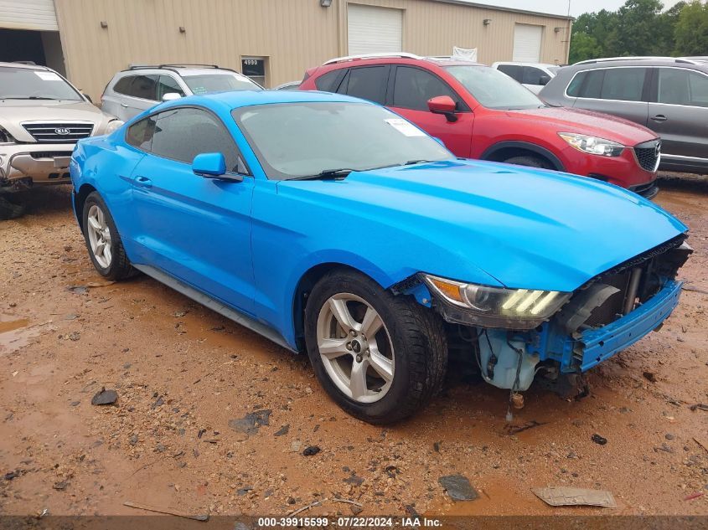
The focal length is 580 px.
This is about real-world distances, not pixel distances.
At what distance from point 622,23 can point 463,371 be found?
71890mm

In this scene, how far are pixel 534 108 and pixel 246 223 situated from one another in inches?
181

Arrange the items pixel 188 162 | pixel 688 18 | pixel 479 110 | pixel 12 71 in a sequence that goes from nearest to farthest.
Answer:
pixel 188 162
pixel 479 110
pixel 12 71
pixel 688 18

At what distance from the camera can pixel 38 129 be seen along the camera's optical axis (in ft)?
22.9

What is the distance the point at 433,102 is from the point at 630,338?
4200mm

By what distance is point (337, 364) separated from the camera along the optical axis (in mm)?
3002

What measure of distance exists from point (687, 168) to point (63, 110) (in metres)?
8.48

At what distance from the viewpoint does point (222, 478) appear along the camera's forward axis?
2.55 m

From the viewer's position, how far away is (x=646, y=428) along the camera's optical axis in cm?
285

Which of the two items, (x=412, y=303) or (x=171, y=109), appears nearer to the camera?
(x=412, y=303)

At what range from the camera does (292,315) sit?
310 cm

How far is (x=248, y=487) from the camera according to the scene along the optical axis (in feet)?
8.16

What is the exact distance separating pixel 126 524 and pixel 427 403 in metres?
1.37

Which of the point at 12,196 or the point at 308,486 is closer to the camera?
the point at 308,486

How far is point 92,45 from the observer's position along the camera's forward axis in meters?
14.1

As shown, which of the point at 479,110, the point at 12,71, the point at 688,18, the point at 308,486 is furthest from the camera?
the point at 688,18

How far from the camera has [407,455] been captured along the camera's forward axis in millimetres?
2670

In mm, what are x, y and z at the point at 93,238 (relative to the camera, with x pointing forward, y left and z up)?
(5031, 2270, 234)

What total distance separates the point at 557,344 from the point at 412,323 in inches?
24.3

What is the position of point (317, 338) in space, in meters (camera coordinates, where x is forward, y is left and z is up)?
(2.97, 0.19, -0.38)

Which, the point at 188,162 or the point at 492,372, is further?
the point at 188,162

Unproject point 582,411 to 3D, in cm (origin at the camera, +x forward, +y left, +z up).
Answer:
(299, -119, -76)

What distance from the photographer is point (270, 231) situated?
309 cm
